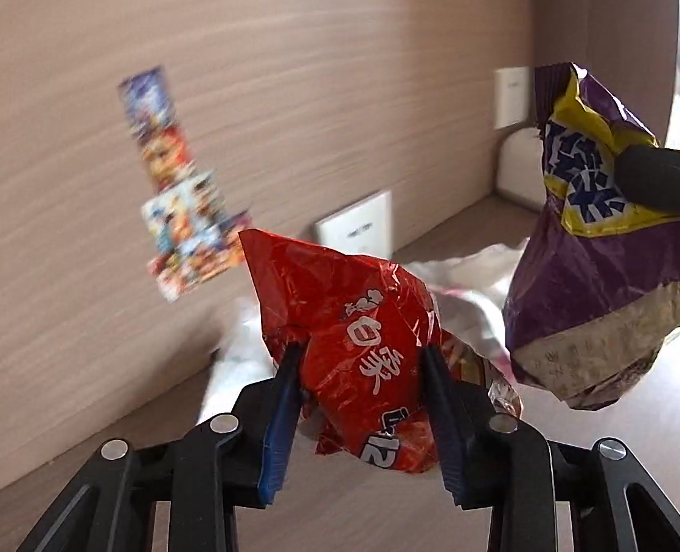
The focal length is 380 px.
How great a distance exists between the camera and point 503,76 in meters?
0.404

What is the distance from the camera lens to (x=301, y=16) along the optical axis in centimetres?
22.5

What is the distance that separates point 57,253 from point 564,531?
1.213 ft

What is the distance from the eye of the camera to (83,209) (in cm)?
19.6

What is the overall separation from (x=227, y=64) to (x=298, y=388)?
215mm

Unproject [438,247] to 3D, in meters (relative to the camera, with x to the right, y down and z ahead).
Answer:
(0.112, -0.032, 0.418)

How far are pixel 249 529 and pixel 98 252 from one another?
0.208 meters

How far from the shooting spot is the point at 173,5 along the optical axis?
170mm

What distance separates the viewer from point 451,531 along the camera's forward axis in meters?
0.186

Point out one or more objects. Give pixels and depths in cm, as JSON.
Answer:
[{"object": "red snack wrapper", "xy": [358, 345], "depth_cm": 10.5}, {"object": "worktop", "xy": [358, 545], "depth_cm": 18.8}]

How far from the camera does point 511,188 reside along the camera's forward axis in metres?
0.474

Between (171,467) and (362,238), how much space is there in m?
0.308

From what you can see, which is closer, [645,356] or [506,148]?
[645,356]

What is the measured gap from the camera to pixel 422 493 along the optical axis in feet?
0.691

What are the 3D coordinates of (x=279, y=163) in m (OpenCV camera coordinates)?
(-0.047, -0.086, 0.278)

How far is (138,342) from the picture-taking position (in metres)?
0.261

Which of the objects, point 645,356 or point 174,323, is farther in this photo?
point 174,323
